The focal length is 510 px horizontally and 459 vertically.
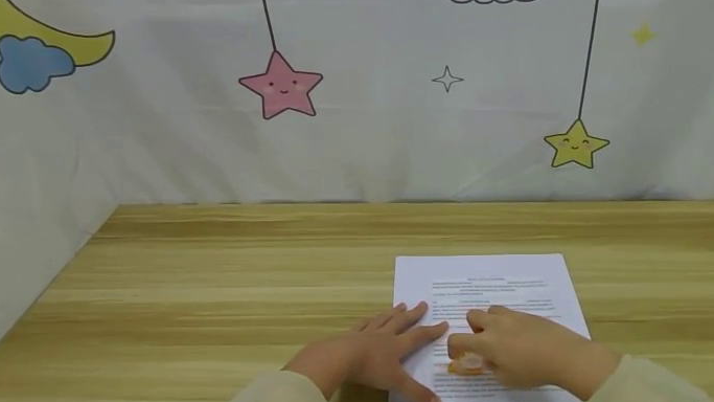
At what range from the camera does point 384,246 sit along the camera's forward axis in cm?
69.3

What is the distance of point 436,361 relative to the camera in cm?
53.3

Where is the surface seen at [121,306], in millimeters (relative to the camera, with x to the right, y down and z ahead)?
(-273, 136, 657)

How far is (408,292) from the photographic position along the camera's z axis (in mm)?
619

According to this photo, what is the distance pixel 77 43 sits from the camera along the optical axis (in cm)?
67.6

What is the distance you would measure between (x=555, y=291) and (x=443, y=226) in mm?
186

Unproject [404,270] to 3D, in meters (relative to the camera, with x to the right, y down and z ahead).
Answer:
(0.061, 0.097, 0.652)

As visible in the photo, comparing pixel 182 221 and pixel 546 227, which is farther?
pixel 182 221

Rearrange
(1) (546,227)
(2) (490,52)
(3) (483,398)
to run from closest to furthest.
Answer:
(3) (483,398) → (2) (490,52) → (1) (546,227)

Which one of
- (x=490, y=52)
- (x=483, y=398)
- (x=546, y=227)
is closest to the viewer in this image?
(x=483, y=398)

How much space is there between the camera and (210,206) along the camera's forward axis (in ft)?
2.653

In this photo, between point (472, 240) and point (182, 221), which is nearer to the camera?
point (472, 240)

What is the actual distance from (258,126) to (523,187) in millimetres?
396

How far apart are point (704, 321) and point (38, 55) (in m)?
0.855

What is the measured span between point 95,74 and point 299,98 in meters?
0.254

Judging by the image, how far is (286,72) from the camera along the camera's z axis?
67.5 centimetres

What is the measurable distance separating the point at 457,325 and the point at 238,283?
278 mm

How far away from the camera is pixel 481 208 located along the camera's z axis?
0.741m

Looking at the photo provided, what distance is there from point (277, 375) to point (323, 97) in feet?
1.353

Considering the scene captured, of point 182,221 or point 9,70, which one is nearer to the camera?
point 9,70

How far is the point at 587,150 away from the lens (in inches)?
27.07

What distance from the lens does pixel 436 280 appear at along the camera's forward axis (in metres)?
0.629

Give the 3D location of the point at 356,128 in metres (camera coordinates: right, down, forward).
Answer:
(0.000, -0.113, 0.716)
